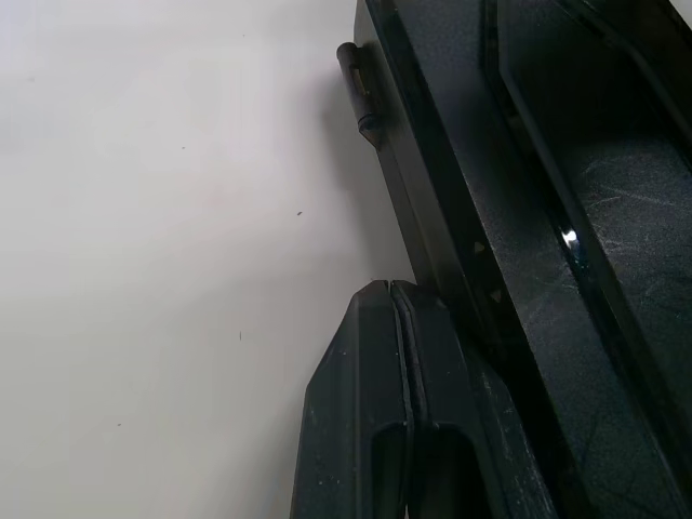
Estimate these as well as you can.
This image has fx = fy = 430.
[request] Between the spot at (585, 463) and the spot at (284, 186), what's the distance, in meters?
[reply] 0.088 m
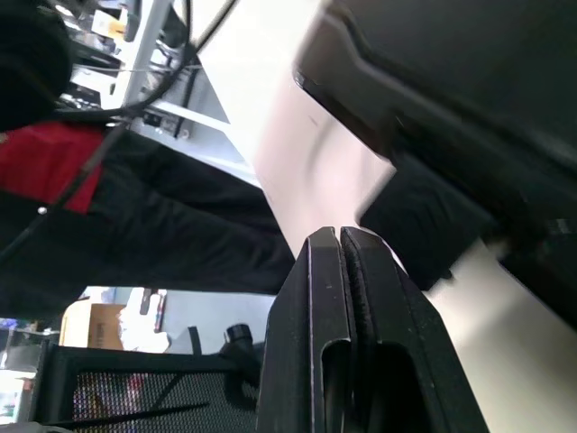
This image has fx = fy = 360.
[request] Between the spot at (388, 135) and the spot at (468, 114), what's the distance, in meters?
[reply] 0.022 m
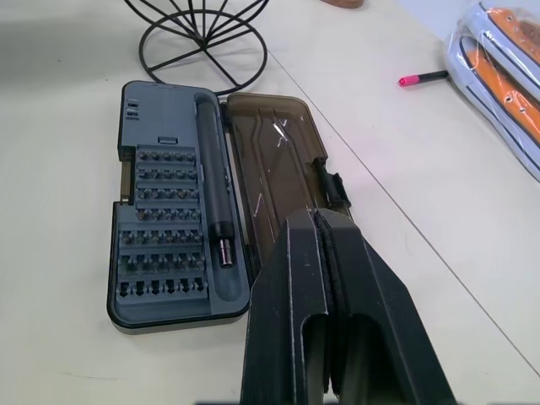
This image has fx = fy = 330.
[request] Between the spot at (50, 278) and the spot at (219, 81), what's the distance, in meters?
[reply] 0.253 m
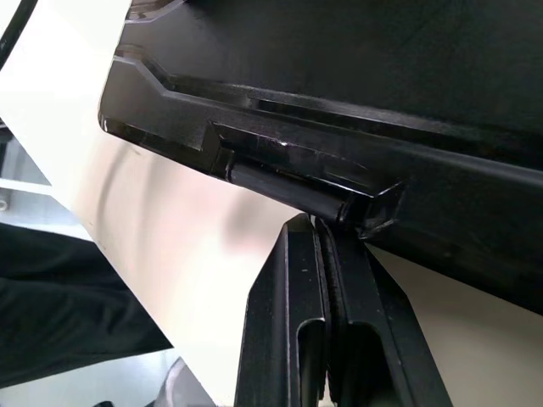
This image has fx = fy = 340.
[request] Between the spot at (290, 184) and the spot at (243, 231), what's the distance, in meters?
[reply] 0.049 m
